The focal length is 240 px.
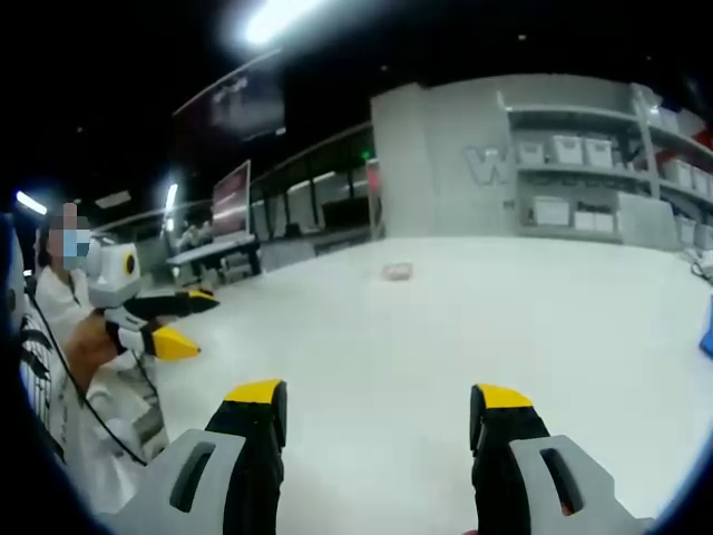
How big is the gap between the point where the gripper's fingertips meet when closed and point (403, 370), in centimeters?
8.9

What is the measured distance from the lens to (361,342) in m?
0.268

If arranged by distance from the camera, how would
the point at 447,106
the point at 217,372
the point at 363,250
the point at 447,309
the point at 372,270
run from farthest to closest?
the point at 447,106 > the point at 363,250 > the point at 372,270 > the point at 447,309 > the point at 217,372

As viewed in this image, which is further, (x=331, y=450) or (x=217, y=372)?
(x=217, y=372)

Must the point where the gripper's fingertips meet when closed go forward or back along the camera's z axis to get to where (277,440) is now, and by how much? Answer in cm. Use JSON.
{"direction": "back", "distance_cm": 5.8}

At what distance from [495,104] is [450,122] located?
63.7 centimetres

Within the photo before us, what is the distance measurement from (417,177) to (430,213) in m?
0.460

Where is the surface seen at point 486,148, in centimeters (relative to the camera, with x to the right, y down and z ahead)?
(131.8, -148.1, 221.0)

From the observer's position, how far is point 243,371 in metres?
0.218

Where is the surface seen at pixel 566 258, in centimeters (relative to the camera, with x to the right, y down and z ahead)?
(55.6, -5.3, 50.5)

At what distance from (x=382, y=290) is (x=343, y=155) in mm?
3372

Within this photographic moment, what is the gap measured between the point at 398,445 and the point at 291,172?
4259 millimetres

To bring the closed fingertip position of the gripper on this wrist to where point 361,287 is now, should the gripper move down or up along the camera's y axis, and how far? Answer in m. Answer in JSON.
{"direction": "up", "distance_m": 0.034}

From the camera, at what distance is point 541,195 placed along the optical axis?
1.981m

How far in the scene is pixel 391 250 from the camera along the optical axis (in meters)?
0.883

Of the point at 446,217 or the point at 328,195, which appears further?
the point at 328,195

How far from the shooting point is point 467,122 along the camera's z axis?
221.0 centimetres

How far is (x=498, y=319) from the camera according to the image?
0.896 feet

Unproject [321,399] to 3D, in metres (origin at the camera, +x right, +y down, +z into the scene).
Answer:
(-0.043, 0.105, 0.179)

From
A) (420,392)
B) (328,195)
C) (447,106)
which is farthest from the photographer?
(328,195)

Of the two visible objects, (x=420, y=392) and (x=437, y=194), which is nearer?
(x=420, y=392)

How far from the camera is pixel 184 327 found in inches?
13.42

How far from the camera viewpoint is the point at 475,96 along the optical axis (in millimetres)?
2036

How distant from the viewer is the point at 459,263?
0.573m

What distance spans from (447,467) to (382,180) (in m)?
3.006

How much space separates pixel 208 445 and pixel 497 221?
112.81 inches

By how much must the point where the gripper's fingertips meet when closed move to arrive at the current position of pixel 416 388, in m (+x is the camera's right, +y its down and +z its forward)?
(0.026, 0.039, 0.054)
